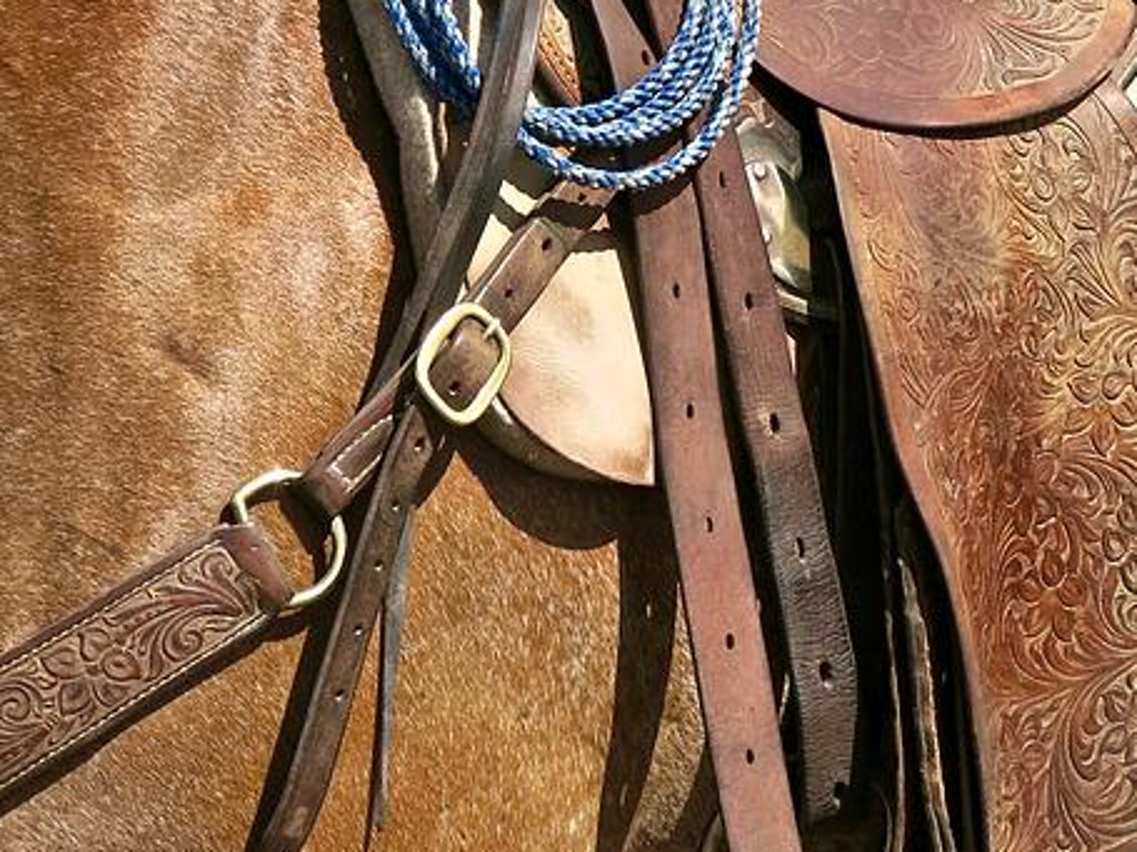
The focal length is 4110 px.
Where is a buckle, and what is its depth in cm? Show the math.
Position in the image: (333, 533)
Edges: (253, 478), (331, 590)
Span in the image = √((331 - 253)² + (590 - 478)²) = 136 px
Physical span ≈ 6.3 cm
Distance from the camera = focal length × physical span / span in the image = 4110 × 6.3 / 136 = 190.4 cm
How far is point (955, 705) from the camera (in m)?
2.064
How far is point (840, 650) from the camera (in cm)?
203.7
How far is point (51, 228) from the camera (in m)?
1.893
